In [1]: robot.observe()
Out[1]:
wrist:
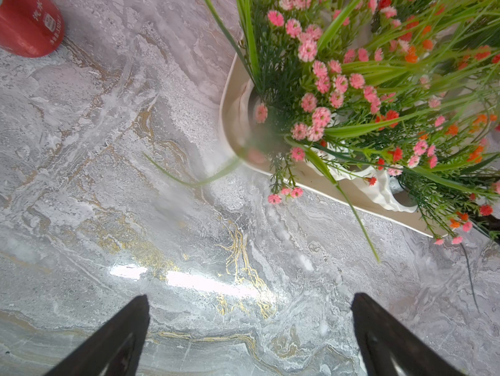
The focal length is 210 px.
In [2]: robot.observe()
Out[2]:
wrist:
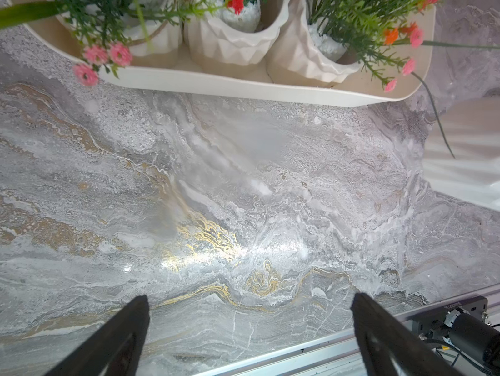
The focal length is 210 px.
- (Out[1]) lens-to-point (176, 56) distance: 24.9 cm
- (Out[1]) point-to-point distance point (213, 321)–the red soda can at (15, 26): 34.6 cm
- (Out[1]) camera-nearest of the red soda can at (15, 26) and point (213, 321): the red soda can at (15, 26)
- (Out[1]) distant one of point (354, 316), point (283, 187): point (283, 187)
